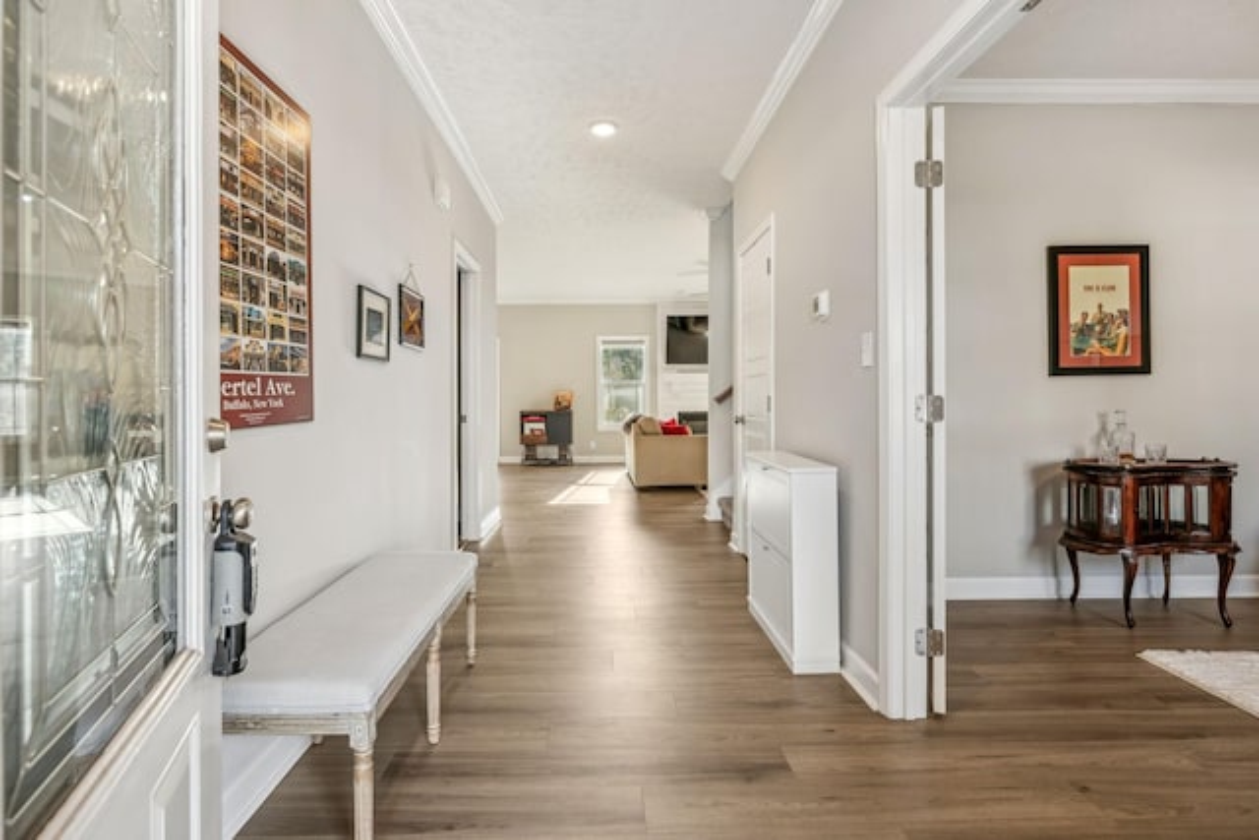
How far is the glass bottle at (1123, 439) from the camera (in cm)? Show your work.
Edge pixels: (1122, 410), (1122, 463)
Real size: about 26.0 cm
Size in pixels = 463 - 410 = 53 px
Focal length: about 670 px
Depth = focal length * real size / size in pixels = 670 * 26.0 / 53 = 328.7 cm
